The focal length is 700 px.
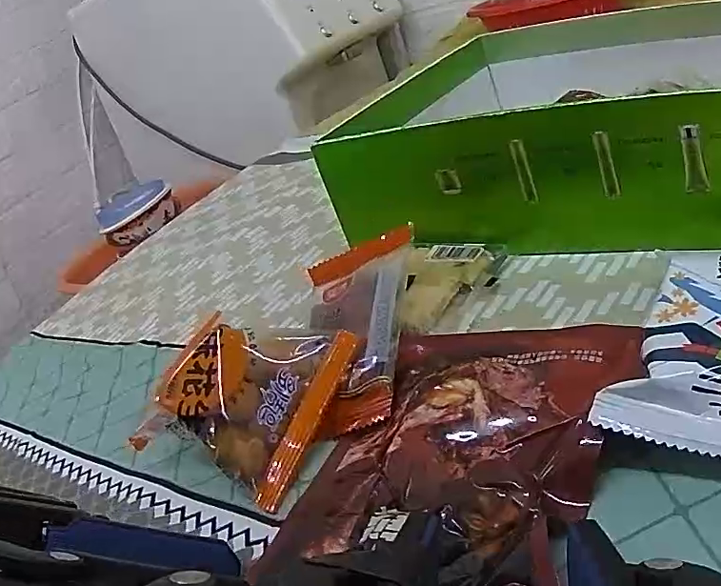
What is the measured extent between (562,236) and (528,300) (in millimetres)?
37

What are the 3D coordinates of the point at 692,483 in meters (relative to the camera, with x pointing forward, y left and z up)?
(0.168, -0.087, -0.050)

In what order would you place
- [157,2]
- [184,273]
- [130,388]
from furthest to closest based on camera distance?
[157,2]
[184,273]
[130,388]

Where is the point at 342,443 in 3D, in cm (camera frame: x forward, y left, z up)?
(23.4, 0.7, -5.0)

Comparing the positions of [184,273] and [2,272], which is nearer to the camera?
[184,273]

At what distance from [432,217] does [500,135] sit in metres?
0.059

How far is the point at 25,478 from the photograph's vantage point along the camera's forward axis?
32.1 centimetres

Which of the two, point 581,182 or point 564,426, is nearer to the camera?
point 564,426

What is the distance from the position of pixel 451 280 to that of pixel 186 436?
0.428 feet

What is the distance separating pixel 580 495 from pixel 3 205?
109.5 centimetres

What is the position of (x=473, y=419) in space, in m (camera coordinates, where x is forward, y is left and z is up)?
(0.181, -0.029, -0.033)

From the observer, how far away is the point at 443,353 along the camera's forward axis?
23.4cm

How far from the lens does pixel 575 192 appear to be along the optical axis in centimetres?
28.1

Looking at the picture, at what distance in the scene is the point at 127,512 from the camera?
261mm

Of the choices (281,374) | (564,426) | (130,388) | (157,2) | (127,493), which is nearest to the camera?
(564,426)

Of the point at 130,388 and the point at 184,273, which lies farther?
the point at 184,273

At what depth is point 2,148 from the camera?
3.380ft

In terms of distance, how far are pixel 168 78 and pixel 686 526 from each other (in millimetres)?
939

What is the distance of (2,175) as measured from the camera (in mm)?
1032

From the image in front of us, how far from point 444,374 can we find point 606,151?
0.120 metres

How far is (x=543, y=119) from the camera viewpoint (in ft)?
0.886

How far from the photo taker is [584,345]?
0.628 feet

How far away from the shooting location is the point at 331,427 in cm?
23.8
